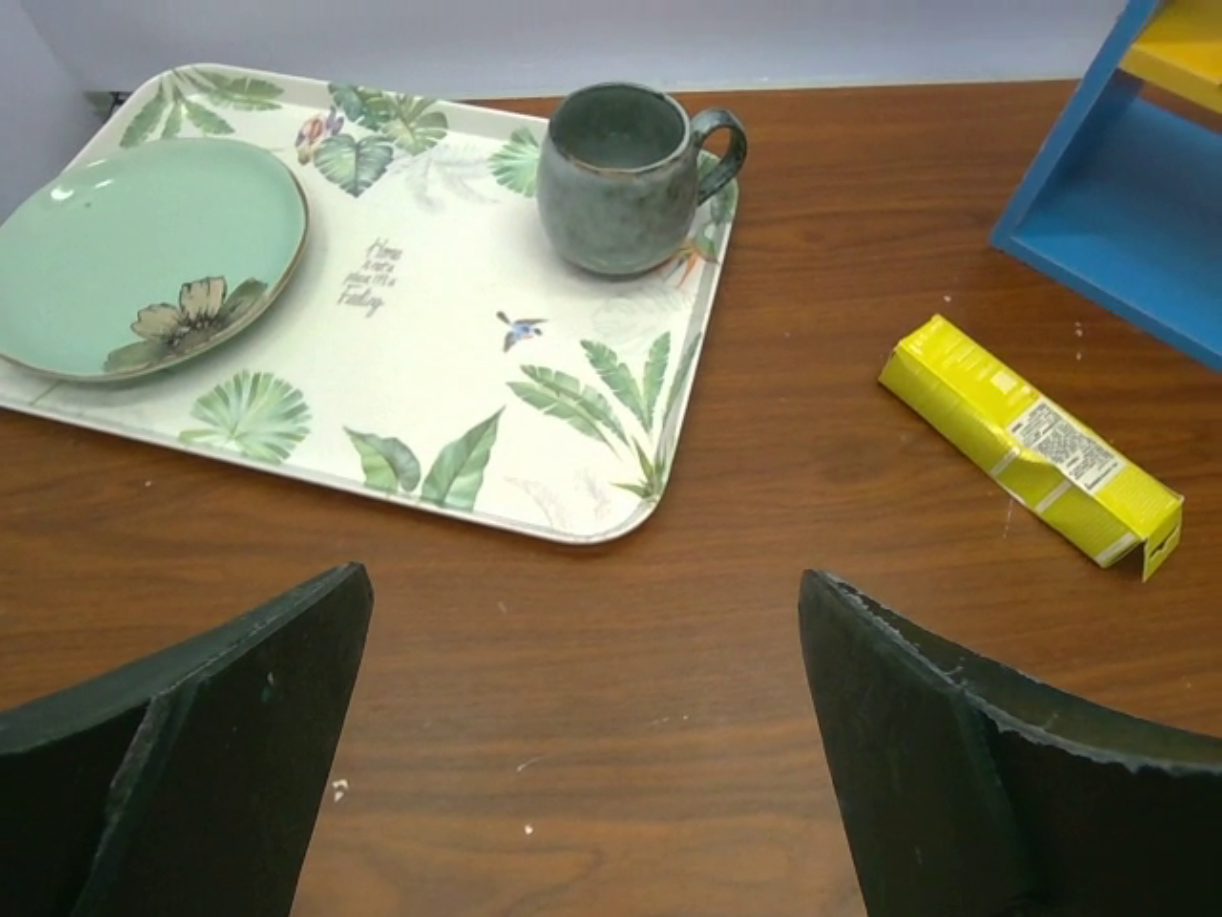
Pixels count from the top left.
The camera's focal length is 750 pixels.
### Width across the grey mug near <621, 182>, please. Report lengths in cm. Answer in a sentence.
The grey mug near <621, 182> is roughly 9.7 centimetres across.

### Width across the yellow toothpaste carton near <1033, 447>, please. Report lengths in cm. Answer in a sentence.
The yellow toothpaste carton near <1033, 447> is roughly 5.1 centimetres across.

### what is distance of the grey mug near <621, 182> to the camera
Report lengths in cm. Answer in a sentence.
From the viewpoint of this photo, the grey mug near <621, 182> is 39.6 centimetres away.

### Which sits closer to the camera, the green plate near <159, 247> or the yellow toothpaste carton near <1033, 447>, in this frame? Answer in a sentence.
Of the green plate near <159, 247> and the yellow toothpaste carton near <1033, 447>, the camera is closer to the yellow toothpaste carton.

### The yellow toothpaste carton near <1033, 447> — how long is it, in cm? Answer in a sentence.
The real-world length of the yellow toothpaste carton near <1033, 447> comes to approximately 17.2 centimetres.

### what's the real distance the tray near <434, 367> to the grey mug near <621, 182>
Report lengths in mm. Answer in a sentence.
Between the tray near <434, 367> and the grey mug near <621, 182>, the distance is 150 millimetres.

